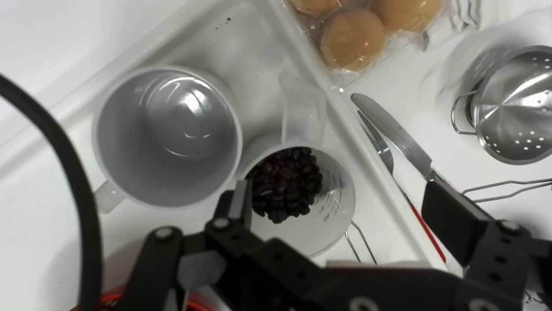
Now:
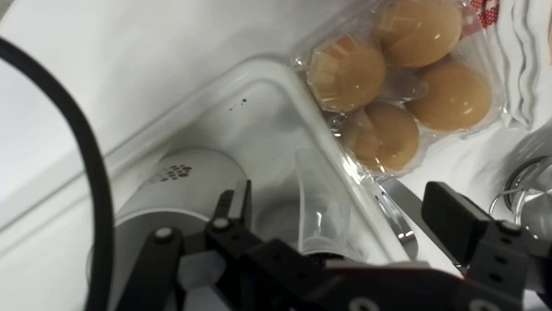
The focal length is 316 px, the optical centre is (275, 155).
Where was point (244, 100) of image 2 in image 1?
[228, 19]
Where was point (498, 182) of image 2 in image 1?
[459, 98]
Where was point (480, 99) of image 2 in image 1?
out of view
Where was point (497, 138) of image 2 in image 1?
[455, 56]
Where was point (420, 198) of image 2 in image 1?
[392, 116]
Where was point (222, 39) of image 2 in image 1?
out of view
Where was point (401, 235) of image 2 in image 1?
[379, 152]
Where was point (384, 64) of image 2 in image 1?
out of view
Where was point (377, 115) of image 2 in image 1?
[348, 12]
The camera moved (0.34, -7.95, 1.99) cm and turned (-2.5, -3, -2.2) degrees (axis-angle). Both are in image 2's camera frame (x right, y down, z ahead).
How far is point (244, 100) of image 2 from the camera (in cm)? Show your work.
In image 1: (228, 19)
Lens distortion: small
With the camera's turn undone = (228, 19) rotated by (2.5, 3, 2.2) degrees = (250, 2)
Parallax in y = 2 - 100 = -98 px
Pixels from centre = 2 - 155 = -153 px
Depth = (focal length × move down - pixels from centre × move ahead) / parallax = (316 × (-7.95) - (-153) × 1.99) / (-98) = (-2512.2 - (-304.47)) / (-98) = -2207.73 / (-98) = 22.5 cm
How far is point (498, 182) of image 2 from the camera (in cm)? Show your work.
In image 1: (459, 98)
Lens distortion: small
With the camera's turn undone = (459, 98) rotated by (2.5, 3, 2.2) degrees = (486, 89)
Parallax in y = 89 - 182 = -93 px
Pixels from centre = 89 - 155 = -66 px
Depth = (focal length × move down - pixels from centre × move ahead) / parallax = (316 × (-7.95) - (-66) × 1.99) / (-93) = (-2512.2 - (-131.34)) / (-93) = -2380.86 / (-93) = 25.6 cm
